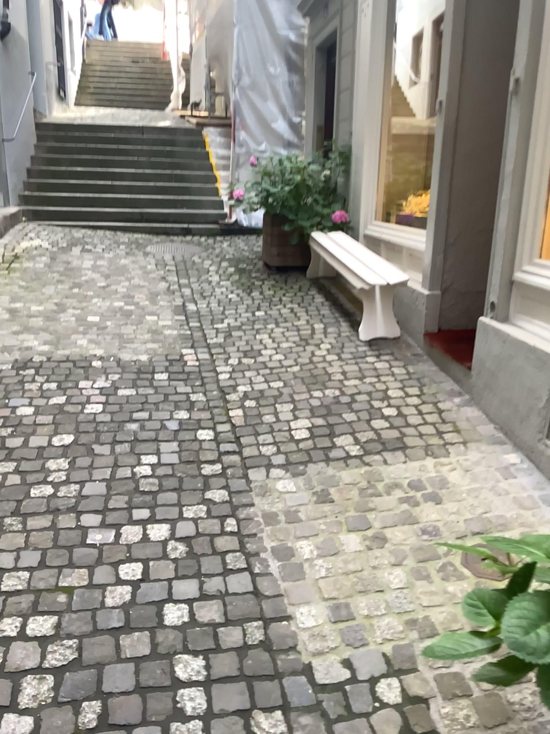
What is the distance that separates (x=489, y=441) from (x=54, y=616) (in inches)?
81.9

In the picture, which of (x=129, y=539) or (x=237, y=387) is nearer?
(x=129, y=539)

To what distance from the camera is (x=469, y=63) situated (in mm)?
3680

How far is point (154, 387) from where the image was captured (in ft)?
11.7

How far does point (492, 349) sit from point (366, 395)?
74 centimetres

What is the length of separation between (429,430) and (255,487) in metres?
0.98

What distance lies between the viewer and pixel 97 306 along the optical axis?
4.89 meters

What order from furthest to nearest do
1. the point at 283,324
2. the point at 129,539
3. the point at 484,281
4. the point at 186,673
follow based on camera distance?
the point at 283,324 → the point at 484,281 → the point at 129,539 → the point at 186,673

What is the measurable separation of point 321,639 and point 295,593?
0.70 feet

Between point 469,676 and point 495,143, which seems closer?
point 469,676

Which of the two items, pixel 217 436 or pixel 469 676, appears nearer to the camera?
pixel 469 676

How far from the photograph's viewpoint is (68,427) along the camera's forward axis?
305 cm

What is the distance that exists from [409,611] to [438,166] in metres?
2.93

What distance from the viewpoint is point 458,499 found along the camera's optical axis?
2.54 m

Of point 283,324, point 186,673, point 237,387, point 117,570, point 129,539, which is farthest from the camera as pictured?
point 283,324

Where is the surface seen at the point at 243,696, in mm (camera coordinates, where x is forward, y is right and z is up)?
(1700, -85, -944)

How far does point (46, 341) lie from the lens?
412 centimetres

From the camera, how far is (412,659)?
182 centimetres

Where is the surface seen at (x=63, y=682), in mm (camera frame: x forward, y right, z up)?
(1694, -587, -900)

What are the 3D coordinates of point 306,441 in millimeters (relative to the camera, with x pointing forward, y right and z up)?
(3027, 163, -411)

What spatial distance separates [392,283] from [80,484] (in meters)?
2.67

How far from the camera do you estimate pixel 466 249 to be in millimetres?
3930

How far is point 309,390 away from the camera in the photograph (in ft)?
11.6
